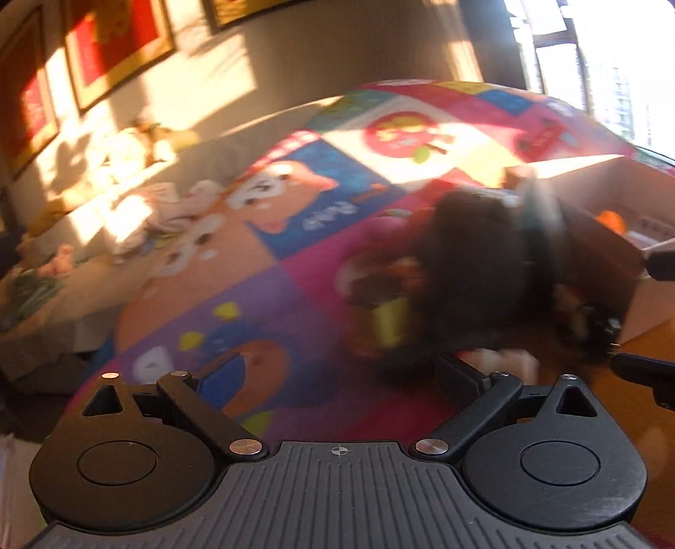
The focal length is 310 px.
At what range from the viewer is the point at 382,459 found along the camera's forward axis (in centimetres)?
5.3

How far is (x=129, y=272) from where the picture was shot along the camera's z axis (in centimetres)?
82.4

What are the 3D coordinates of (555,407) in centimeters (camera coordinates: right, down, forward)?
(6.0, 3.5, 6.6)

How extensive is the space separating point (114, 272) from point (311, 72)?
43.51 inches

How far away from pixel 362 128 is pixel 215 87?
108.0 cm

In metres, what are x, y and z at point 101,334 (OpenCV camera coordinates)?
(-0.681, 0.160, 0.714)

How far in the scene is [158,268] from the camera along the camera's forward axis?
0.336m

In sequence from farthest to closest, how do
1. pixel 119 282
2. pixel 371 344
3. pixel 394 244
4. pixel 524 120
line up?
pixel 119 282
pixel 524 120
pixel 394 244
pixel 371 344

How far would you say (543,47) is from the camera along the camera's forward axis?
1943mm

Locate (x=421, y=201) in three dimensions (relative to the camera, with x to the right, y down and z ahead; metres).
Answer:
(0.102, -0.095, 0.371)

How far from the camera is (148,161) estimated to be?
1.150 metres

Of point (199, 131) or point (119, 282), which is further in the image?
point (199, 131)

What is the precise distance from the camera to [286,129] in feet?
3.483

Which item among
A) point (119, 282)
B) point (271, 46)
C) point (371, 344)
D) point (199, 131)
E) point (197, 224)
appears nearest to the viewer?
point (371, 344)

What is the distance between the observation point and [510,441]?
5.5cm

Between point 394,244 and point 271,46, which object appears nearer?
point 394,244

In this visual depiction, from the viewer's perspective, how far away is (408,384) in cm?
17.4

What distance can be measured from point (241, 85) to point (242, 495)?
1477 mm

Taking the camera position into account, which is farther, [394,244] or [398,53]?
[398,53]

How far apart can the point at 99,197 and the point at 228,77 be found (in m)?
0.824

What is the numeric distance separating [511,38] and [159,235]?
58.58 inches

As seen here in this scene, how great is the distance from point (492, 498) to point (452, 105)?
583 mm

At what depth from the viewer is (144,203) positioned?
3.022ft
